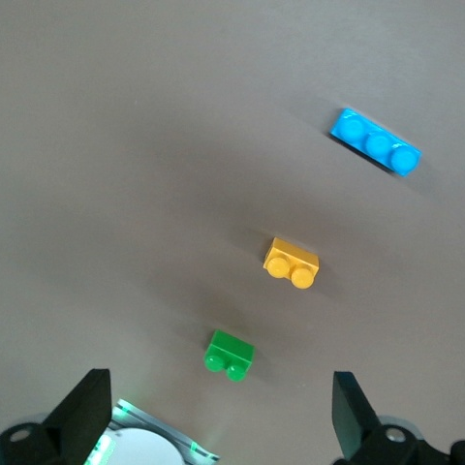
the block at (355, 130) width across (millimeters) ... 31
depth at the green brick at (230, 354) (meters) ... 0.520
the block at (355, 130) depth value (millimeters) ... 387
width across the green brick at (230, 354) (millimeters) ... 65
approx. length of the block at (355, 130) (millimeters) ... 95
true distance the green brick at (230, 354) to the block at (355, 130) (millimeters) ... 332
